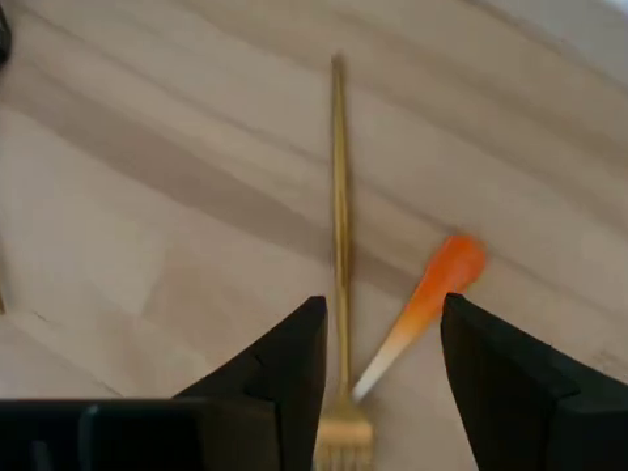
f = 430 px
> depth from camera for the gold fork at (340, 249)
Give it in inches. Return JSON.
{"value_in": 7.8}
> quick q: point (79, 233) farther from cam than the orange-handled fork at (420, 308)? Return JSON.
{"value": true}
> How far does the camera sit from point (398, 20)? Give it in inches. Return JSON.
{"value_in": 7.2}
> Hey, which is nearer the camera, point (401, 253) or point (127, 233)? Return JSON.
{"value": "point (401, 253)"}
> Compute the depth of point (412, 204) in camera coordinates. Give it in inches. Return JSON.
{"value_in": 7.5}
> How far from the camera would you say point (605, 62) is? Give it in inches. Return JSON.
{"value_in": 6.2}
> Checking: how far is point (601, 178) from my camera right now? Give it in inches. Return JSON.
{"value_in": 6.6}
